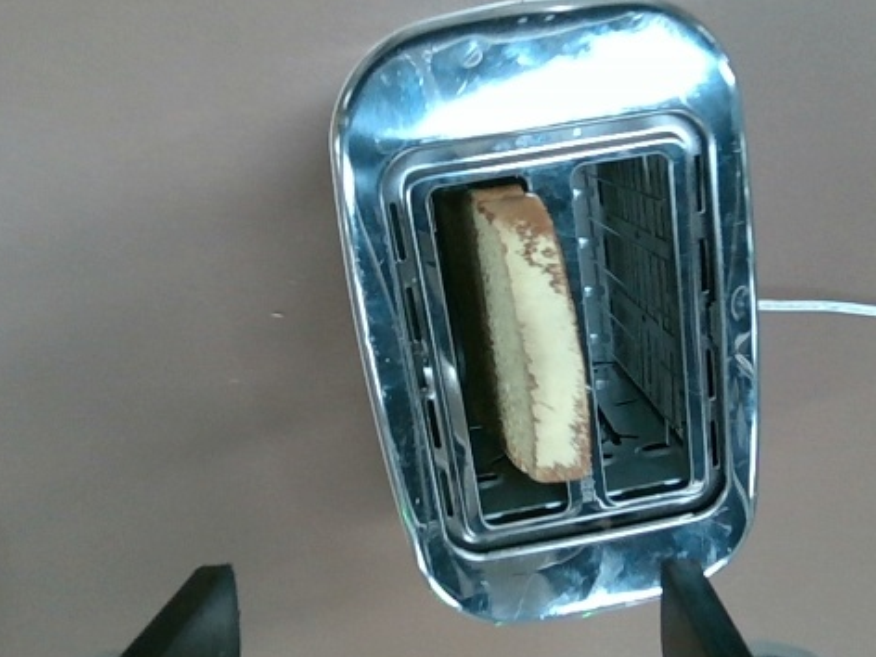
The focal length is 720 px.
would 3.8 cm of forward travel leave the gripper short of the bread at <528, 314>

Yep.

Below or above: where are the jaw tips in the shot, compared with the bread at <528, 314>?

The jaw tips appear below the bread at <528, 314> in the shot.

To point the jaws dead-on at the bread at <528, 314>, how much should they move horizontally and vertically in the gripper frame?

To line the gripper up with the bread at <528, 314> in its own frame, it should move 2.1 cm right and 5.2 cm up.

